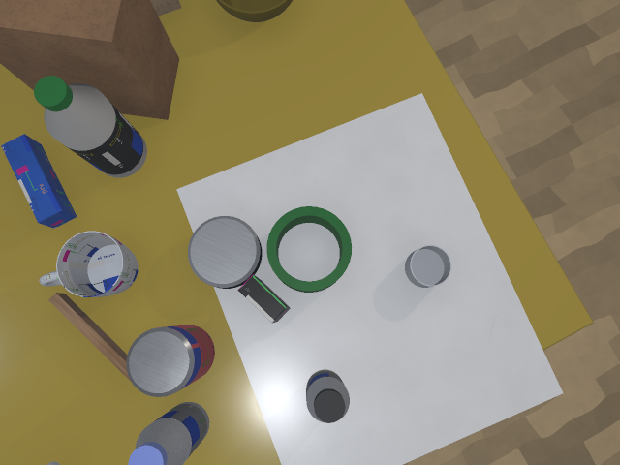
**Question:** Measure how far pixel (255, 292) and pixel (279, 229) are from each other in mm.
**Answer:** 101 millimeters

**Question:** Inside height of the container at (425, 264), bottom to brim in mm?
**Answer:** 28 millimeters

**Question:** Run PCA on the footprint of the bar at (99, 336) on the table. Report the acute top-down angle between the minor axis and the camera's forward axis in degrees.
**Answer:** 42°

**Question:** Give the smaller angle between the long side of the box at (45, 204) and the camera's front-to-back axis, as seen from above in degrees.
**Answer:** 32°

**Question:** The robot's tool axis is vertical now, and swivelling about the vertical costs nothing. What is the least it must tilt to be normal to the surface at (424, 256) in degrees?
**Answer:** 0°

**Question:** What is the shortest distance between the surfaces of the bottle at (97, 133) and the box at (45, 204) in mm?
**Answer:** 50 millimeters

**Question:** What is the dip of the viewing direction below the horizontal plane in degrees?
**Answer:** 81°

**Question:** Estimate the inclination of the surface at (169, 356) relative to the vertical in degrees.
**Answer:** 90°

